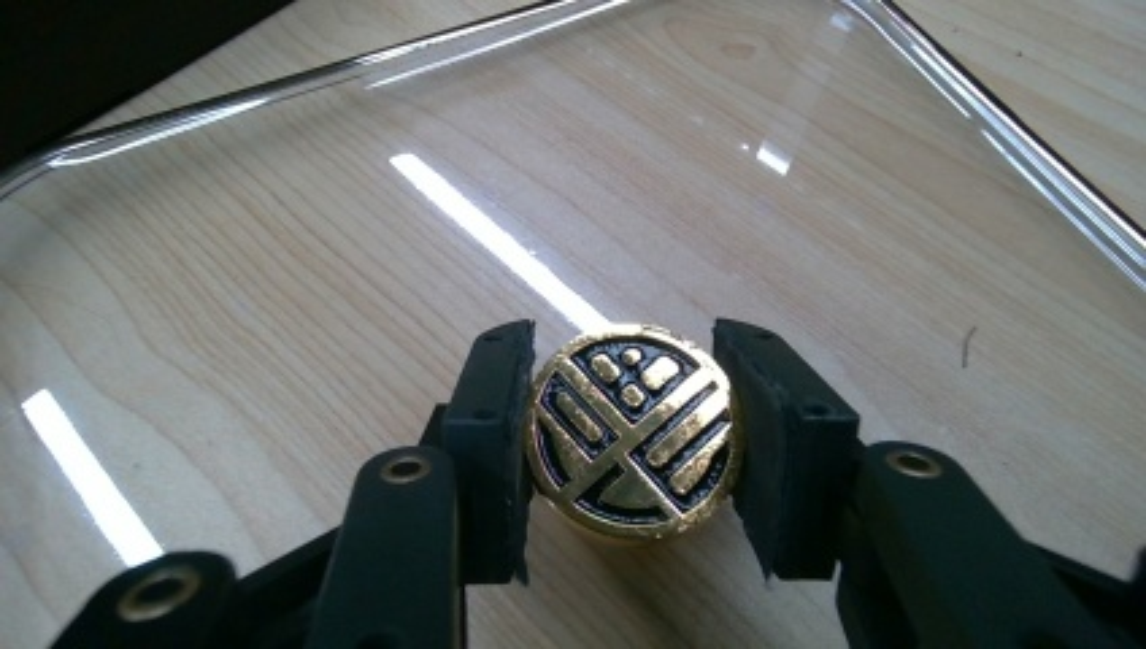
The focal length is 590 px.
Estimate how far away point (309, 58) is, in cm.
17.4
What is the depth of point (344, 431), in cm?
12.2
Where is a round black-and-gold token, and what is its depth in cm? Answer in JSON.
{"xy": [633, 452], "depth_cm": 7.1}
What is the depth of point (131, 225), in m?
0.149
